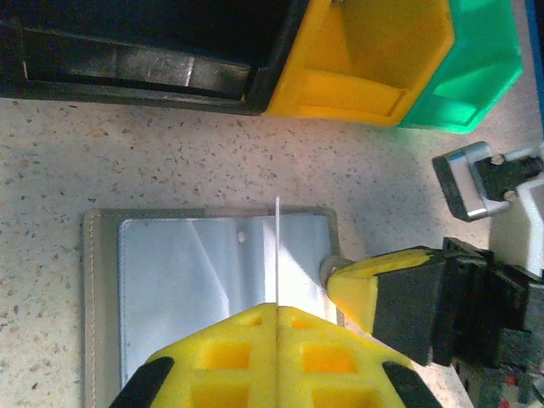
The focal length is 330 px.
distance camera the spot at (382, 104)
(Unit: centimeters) 22.5 centimeters
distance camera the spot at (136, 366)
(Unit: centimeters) 15.5 centimeters
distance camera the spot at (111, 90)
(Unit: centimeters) 13.4 centimeters
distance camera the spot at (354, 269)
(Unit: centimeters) 21.2 centimeters
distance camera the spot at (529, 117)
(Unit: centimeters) 51.5 centimeters
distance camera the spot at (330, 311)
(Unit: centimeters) 22.5 centimeters
